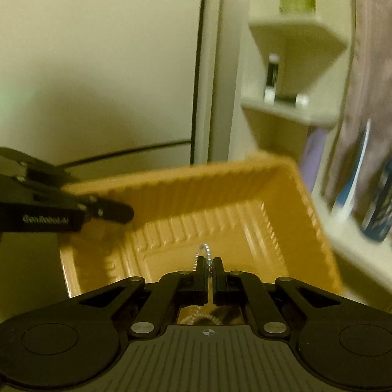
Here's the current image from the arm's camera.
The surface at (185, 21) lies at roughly 35 cm from the camera.
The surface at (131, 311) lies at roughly 7 cm from the camera.
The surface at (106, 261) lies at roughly 21 cm from the camera.
